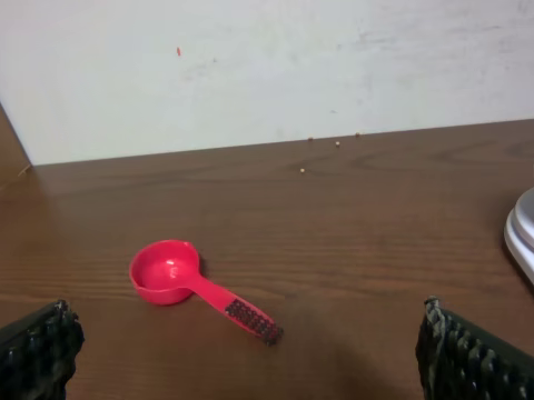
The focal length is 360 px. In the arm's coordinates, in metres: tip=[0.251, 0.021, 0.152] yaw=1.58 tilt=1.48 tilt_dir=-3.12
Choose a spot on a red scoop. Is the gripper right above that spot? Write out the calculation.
Red scoop: pixel (166, 278)
Where the gripper would land: below the image
Error right in the image ~ -0.107 m
Error up in the image ~ 0.195 m
Image right, in the arm's axes = (cos(yaw), sin(yaw)) = (cos(1.58), sin(1.58)) = (-0.009, 1.000)
Image up, in the arm's axes = (-sin(yaw), cos(yaw)) = (-1.000, -0.009)
Move = error right * image right + error up * image up = -0.107 * (-0.009, 1.000) + 0.195 * (-1.000, -0.009) = (-0.194, -0.109) m
Goal = tip + move = (0.251, 0.021) + (-0.194, -0.109) = (0.057, -0.088) m
Distance to move = sqrt((-0.194)**2 + (-0.109)**2) = 0.223 m
Lined up (within 0.02 m)? 0.223 >= 0.02, so no
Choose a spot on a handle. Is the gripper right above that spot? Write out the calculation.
Handle: pixel (228, 303)
Where the gripper would land: below the image
Error right in the image ~ -0.042 m
Error up in the image ~ 0.147 m
Image right, in the arm's axes = (cos(yaw), sin(yaw)) = (cos(1.58), sin(1.58)) = (-0.009, 1.000)
Image up, in the arm's axes = (-sin(yaw), cos(yaw)) = (-1.000, -0.009)
Move = error right * image right + error up * image up = -0.042 * (-0.009, 1.000) + 0.147 * (-1.000, -0.009) = (-0.147, -0.043) m
Goal = tip + move = (0.251, 0.021) + (-0.147, -0.043) = (0.104, -0.022) m
Distance to move = sqrt((-0.147)**2 + (-0.043)**2) = 0.153 m
Lined up (within 0.02 m)? 0.153 >= 0.02, so no
